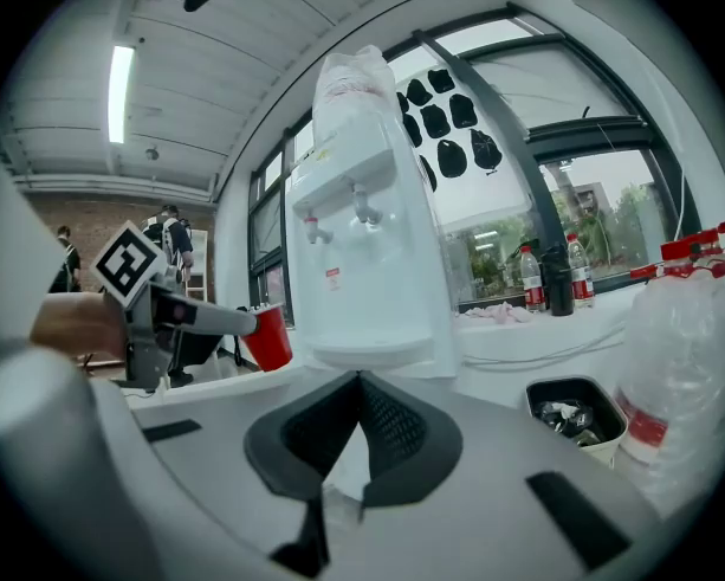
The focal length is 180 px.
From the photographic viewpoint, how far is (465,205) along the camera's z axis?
73.0cm

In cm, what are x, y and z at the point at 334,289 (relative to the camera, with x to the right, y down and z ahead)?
(-5.5, -0.2, 34.2)

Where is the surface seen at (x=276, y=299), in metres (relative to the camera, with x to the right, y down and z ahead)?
(-0.918, 0.103, 1.795)

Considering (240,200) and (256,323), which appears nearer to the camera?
(256,323)

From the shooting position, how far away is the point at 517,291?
2.078 ft

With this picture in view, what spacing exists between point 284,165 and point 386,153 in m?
1.851

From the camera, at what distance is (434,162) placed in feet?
2.562

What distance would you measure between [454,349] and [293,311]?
30.6cm

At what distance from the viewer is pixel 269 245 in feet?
5.720

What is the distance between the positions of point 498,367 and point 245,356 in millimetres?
1979

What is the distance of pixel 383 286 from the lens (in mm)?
285

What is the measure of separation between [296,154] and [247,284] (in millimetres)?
1628

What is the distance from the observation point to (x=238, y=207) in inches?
78.70

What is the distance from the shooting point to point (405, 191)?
0.778ft

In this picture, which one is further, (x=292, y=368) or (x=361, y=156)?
(x=292, y=368)

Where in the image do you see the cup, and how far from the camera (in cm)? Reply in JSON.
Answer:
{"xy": [267, 337], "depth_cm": 19.1}

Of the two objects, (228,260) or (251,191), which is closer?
(228,260)

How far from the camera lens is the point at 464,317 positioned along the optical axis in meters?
0.619
